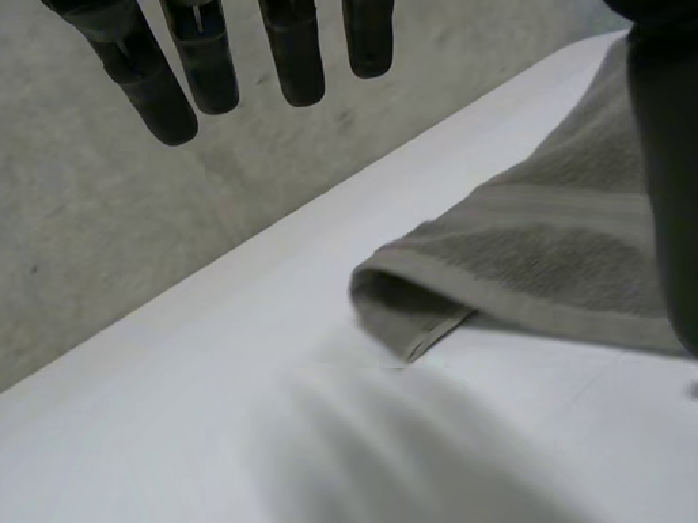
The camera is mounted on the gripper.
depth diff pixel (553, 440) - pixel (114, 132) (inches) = -16
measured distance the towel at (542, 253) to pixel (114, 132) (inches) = 20
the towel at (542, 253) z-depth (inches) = 11
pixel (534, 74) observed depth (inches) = 32
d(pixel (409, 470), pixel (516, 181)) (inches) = 8
